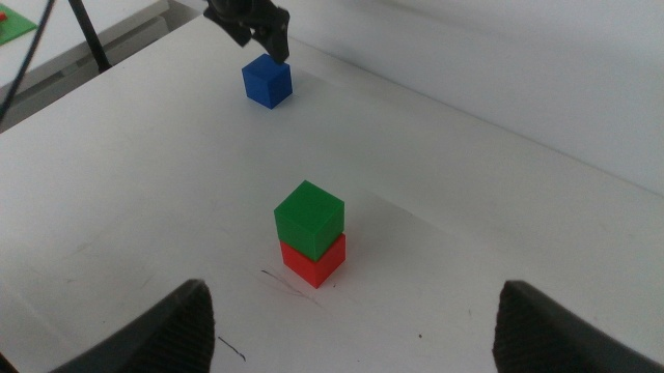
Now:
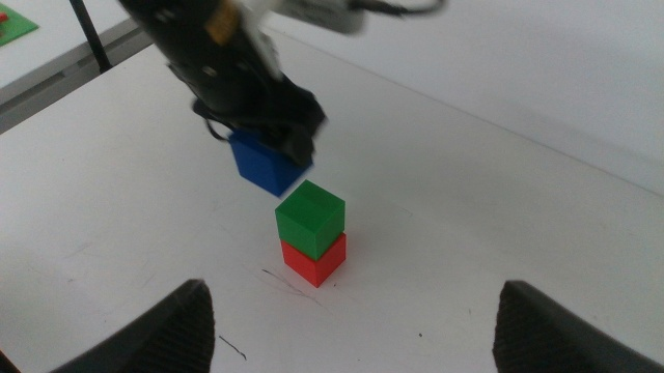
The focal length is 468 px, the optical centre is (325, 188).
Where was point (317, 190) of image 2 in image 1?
[317, 190]
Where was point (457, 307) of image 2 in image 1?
[456, 308]
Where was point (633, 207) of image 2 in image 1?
[633, 208]
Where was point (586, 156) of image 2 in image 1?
[587, 157]
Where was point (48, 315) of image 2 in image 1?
[46, 316]
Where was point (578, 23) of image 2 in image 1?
[578, 23]
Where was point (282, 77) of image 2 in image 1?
moved
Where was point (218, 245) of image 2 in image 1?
[217, 245]
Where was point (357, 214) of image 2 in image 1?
[357, 215]
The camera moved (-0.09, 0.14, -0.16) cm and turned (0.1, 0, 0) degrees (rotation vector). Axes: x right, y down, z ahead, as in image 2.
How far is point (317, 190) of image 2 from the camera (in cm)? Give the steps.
Match in image 1: (317, 190)
Lens distortion: small
With the camera's turn undone = (317, 190) rotated by (-0.1, 0, 0) degrees = (317, 191)
Disparity in y = 191 - 190 = 1 px, too small to triangulate
Depth ~ 46.5 cm
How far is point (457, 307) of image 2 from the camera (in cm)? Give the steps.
Match in image 1: (456, 308)
Lens distortion: small
With the camera's turn undone = (456, 308) rotated by (-0.1, 0, 0) degrees = (456, 309)
Disparity in y = 309 - 307 = 2 px, too small to triangulate
Depth ~ 49.5 cm
